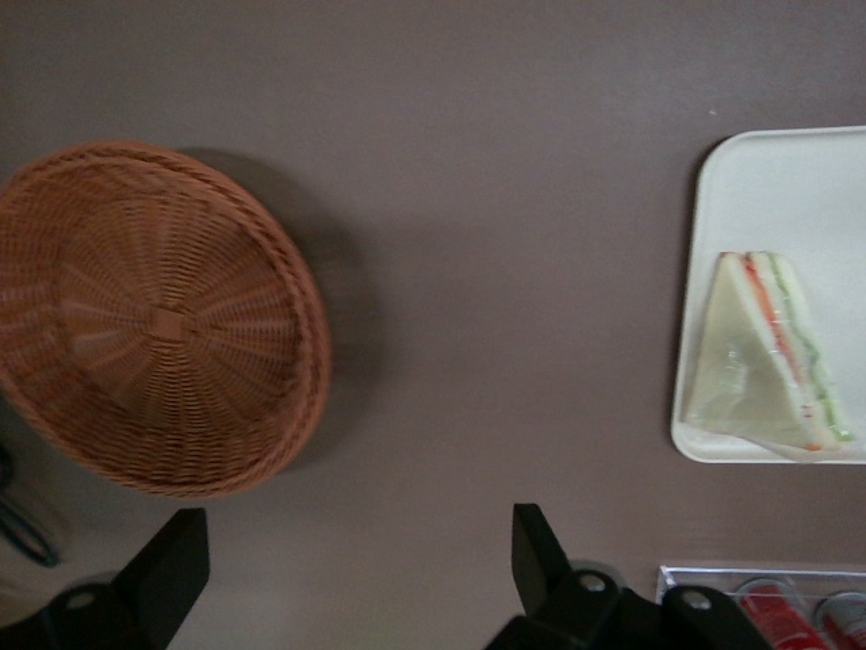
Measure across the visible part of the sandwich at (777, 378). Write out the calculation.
True span ~ 13.8 cm
Endpoints: (761, 445), (800, 284)
Span in the image = sqrt((800 - 761)**2 + (445 - 284)**2) = 166 px
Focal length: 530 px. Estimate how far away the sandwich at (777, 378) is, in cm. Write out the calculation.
Depth = focal length * true span / span in the image = 530 * 13.8 / 166 = 44.1 cm
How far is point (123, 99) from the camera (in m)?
0.403
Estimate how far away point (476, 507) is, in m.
0.492
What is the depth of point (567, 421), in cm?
45.6
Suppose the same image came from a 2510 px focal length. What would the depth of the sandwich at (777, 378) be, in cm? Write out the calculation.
Depth = focal length * true span / span in the image = 2510 * 13.8 / 166 = 208.7 cm
